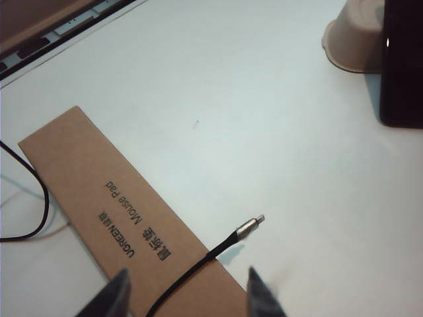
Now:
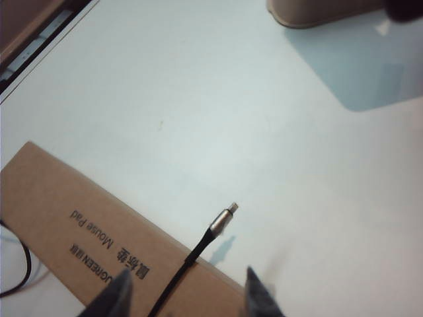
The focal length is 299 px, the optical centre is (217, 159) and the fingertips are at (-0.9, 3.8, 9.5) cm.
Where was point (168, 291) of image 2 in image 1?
[184, 278]
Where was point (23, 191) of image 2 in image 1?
[63, 150]
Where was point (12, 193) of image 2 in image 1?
[52, 149]
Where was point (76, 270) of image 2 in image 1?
[100, 236]
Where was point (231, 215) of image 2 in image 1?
[257, 225]
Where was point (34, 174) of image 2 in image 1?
[77, 137]
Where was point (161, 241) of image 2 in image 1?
[187, 231]
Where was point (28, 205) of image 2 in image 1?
[66, 164]
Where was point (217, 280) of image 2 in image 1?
[231, 279]
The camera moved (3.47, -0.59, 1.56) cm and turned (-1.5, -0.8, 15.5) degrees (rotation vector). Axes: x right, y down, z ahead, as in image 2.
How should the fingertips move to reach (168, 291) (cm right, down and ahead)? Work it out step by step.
Same point in image 1: (184, 278)
Lens distortion: small
With the camera's turn undone = (184, 278) rotated by (1.5, 0.8, -15.5) degrees = (220, 273)
Shift in x = 220 − 168 = 52 px
Pixels from centre = 220 − 217 = 3 px
Depth = (focal length × move right − pixels from centre × move ahead) ÷ shift = (299 × 3.47 − 3 × 1.56) ÷ 52 = (1037.53 − 4.68) ÷ 52 = 1032.85 ÷ 52 = 19.9 cm
Right of the camera = (x − centre x) × depth ÷ focal length = (168 − 217) × 19.9 ÷ 299 = -3.3 cm
Down from the camera = (y − centre y) × depth ÷ focal length = (291 − 159) × 19.9 ÷ 299 = 8.8 cm
Offset = (right, down, depth) − fingertips = (-3.3, 8.8, 19.9) − (-0.9, 3.8, 9.5) = (-2.4, 5.0, 10.4) cm
Between the fingers? no
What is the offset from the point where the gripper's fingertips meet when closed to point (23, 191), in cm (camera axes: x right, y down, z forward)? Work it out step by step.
Same point in image 1: (63, 150)
Lens distortion: small
With the camera's turn undone = (63, 150) rotated by (1.5, 0.8, -15.5) degrees = (70, 183)
Shift in x = 70 − 23 = 47 px
Pixels from centre = 70 − 217 = -147 px
Depth = (focal length × move right − pixels from centre × move ahead) ÷ shift = (299 × 3.47 − (-147) × 1.56) ÷ 47 = (1037.53 − (-229.32)) ÷ 47 = 1266.85 ÷ 47 = 27.0 cm
Right of the camera ≈ -17.3 cm
Down from the camera ≈ 2.9 cm
Offset = (right, down, depth) − fingertips = (-17.3, 2.9, 27.0) − (-0.9, 3.8, 9.5) = (-16.4, -0.9, 17.5) cm
Between the fingers? no
